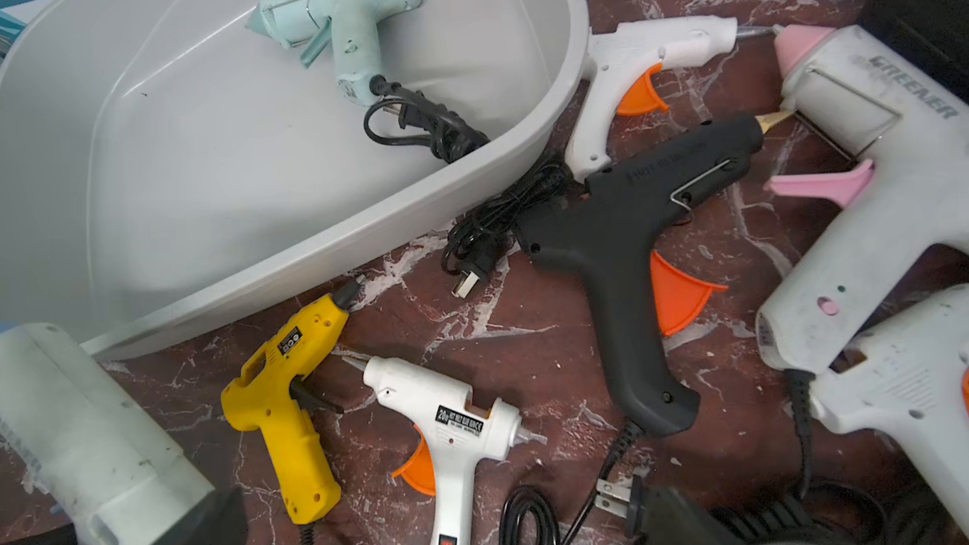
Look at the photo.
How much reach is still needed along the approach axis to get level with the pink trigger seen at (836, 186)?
Approx. 16.1 cm.

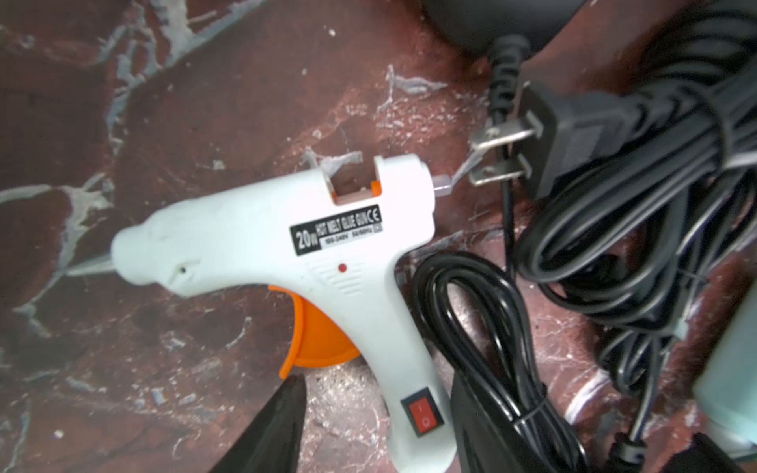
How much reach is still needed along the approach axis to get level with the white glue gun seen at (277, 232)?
Approx. 1.3 cm.

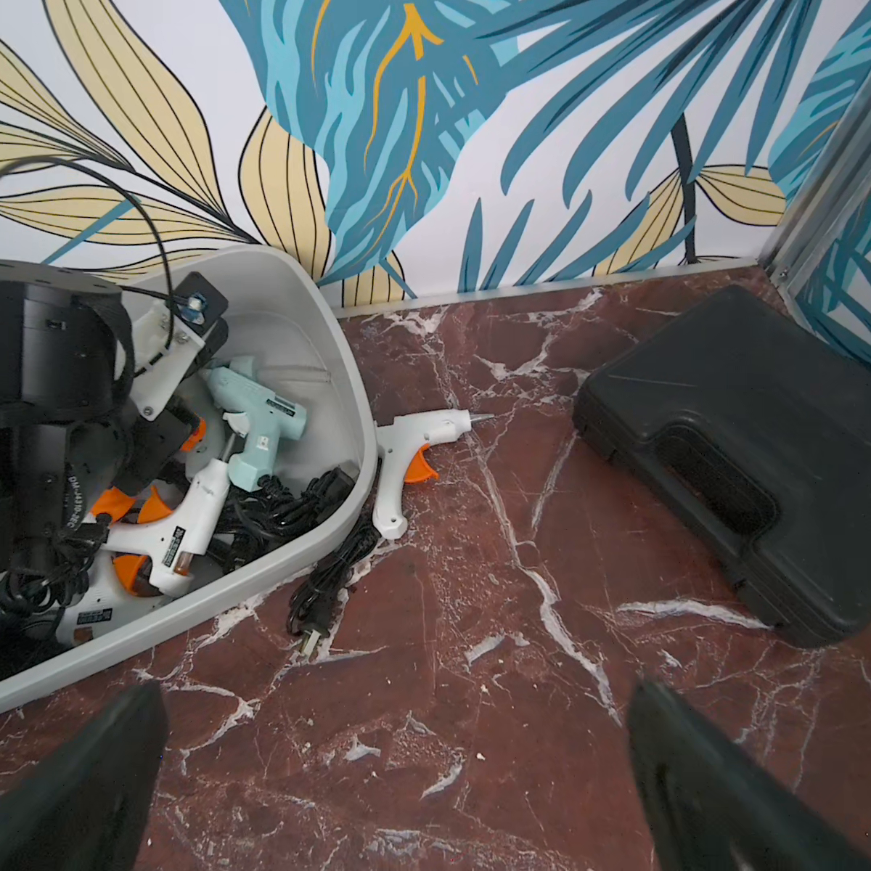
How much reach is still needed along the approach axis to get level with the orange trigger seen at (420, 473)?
Approx. 31.4 cm.

